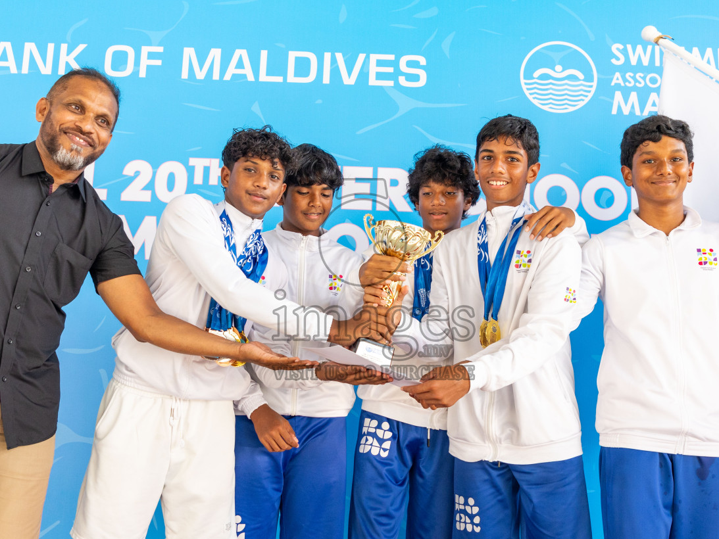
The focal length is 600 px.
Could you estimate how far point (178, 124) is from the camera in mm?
3430

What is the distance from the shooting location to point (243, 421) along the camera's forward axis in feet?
8.52

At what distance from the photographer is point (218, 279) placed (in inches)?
89.6

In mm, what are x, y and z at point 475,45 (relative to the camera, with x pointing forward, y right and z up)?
(3448, 670, 1286)

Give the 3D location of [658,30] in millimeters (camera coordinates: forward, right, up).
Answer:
(3481, 1748, 1395)

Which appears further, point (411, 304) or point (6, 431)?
point (411, 304)

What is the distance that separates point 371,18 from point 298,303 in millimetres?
1830

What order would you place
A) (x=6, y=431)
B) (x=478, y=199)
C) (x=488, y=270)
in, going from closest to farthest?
(x=6, y=431), (x=488, y=270), (x=478, y=199)

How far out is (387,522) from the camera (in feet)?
8.13

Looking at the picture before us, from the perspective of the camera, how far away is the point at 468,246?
2.59 meters

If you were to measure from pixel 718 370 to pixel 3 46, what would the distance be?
13.2ft

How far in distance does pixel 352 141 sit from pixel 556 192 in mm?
1182

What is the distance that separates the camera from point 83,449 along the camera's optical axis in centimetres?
327

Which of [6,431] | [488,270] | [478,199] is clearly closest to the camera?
[6,431]

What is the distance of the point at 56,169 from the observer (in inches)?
89.5

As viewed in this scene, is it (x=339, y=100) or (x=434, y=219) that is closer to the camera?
(x=434, y=219)

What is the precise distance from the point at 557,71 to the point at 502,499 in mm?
2367

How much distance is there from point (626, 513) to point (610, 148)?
1995 mm

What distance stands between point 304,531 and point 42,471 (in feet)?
3.39

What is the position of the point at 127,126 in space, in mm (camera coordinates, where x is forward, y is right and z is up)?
(3421, -1305, 805)

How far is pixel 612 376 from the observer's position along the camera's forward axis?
241 cm

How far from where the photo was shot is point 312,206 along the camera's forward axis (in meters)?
2.79

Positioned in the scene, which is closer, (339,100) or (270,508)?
(270,508)
